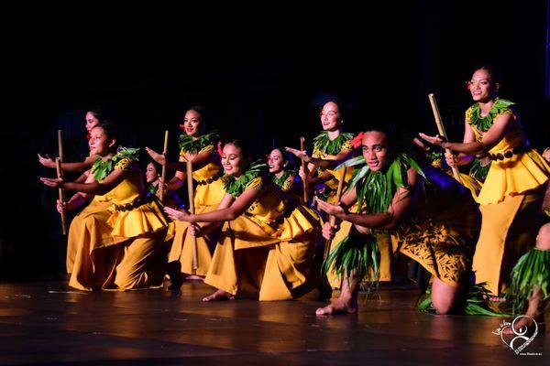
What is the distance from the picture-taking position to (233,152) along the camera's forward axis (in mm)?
10843

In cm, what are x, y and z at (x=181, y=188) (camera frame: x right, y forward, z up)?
(-95, 1816, -5)

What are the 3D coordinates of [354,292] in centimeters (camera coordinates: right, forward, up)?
(40, 910, -55)

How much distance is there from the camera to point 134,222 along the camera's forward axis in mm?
12101

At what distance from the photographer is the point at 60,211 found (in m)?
12.1

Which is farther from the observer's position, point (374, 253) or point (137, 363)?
point (374, 253)

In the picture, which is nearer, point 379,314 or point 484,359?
point 484,359

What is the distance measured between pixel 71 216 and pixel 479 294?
1246 cm

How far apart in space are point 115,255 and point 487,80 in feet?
10.7

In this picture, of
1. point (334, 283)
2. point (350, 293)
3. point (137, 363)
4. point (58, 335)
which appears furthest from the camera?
point (334, 283)

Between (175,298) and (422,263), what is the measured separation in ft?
7.86

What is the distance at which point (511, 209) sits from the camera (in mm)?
10070

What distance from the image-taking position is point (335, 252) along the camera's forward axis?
8.95m

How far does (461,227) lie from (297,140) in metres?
8.59

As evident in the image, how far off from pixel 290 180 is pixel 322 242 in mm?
1691

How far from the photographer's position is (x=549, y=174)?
10.0 m

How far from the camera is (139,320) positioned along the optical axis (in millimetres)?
8707

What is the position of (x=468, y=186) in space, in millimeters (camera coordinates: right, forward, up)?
(1275, 11865, -21)

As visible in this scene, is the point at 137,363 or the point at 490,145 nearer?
the point at 137,363

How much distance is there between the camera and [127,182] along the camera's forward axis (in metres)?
12.1

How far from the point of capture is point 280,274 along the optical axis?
1077cm

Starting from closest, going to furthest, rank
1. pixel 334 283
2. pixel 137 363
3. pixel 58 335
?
pixel 137 363 < pixel 58 335 < pixel 334 283

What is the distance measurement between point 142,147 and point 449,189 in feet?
41.6
